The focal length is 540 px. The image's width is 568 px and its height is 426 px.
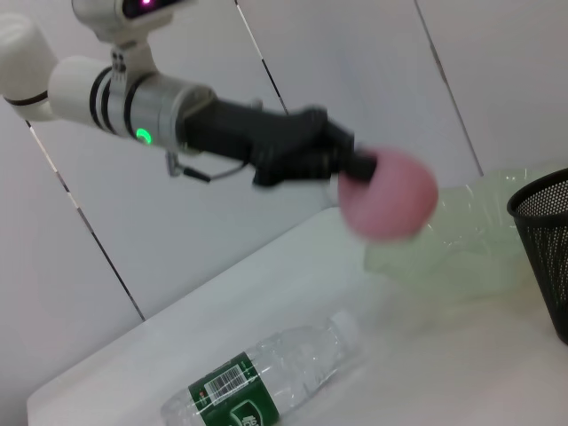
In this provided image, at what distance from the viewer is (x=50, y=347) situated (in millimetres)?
852

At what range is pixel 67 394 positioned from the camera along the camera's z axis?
74.0 cm

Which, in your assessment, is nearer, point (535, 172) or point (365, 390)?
point (365, 390)

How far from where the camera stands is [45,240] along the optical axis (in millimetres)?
846

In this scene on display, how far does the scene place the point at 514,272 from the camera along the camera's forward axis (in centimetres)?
48.5

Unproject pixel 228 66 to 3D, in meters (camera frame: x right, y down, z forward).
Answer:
(-0.108, -0.260, 0.944)

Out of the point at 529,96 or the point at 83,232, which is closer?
the point at 529,96

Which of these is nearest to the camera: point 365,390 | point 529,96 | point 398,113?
point 365,390

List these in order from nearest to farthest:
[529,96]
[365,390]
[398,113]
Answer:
1. [365,390]
2. [529,96]
3. [398,113]

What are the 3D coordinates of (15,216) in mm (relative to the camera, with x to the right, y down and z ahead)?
(-418, 4, 826)

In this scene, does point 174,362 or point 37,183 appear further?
point 37,183

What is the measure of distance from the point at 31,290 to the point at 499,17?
747mm

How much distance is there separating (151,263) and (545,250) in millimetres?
701

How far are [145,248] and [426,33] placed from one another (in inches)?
22.03

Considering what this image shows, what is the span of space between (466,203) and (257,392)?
1.045 feet

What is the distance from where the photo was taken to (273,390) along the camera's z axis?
17.23 inches

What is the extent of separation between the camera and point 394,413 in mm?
394

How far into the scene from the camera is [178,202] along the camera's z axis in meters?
0.930

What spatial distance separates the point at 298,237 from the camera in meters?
0.953

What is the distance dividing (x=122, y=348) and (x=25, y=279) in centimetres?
18.6

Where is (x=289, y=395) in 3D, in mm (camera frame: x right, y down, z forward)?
(0, 150, 445)

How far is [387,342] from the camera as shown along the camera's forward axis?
490mm

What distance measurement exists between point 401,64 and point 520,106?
0.568ft
